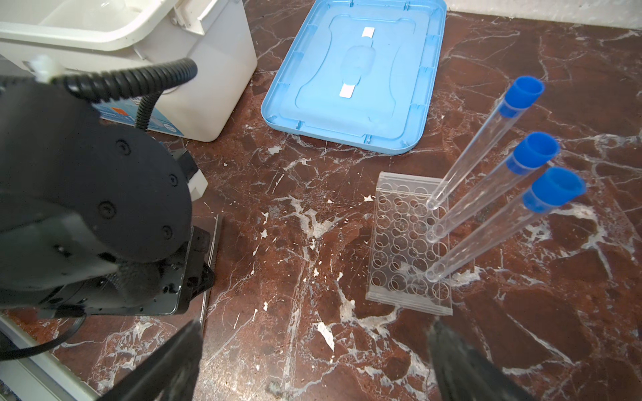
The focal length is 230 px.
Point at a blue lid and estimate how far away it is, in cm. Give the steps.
Pixel: (351, 91)
Opposite edges: (289, 49), (434, 81)
Size in the image = √((434 − 289)² + (81 − 49)²) = 148 px
Physical size ≈ 25.2 cm
Depth = focal length × physical size / size in the image = 230 × 25.2 / 148 = 39.2 cm
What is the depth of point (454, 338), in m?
0.079
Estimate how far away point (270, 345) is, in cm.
24.4
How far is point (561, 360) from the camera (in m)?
0.209
